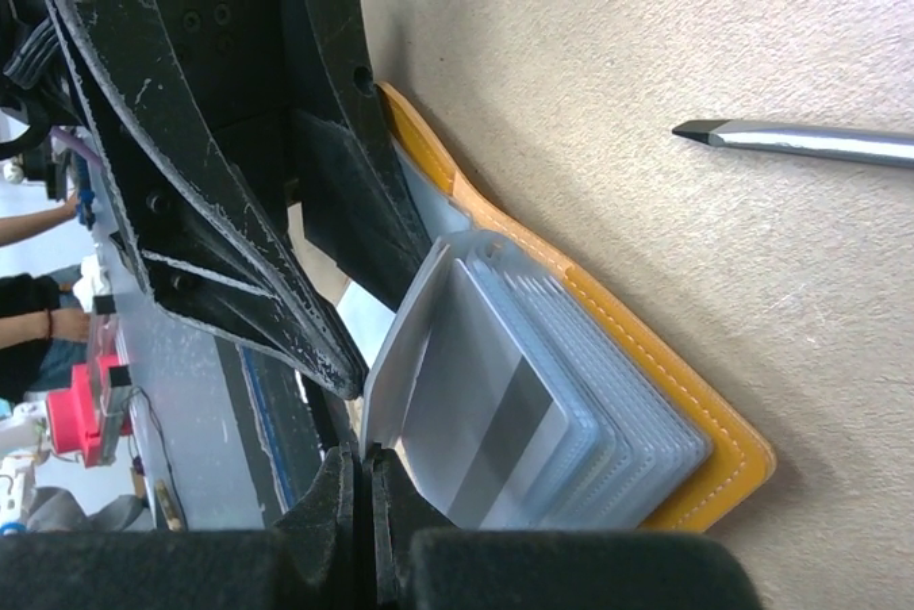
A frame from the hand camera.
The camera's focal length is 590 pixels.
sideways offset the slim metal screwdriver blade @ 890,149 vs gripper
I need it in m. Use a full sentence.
The lateral shift required before the jaws line up with the slim metal screwdriver blade @ 890,149 is 0.084 meters right.
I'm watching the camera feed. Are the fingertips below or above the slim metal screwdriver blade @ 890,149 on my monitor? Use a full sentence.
In the image, the fingertips are below the slim metal screwdriver blade @ 890,149.
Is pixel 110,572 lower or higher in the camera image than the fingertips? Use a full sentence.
In the camera image, pixel 110,572 appears lower than the fingertips.
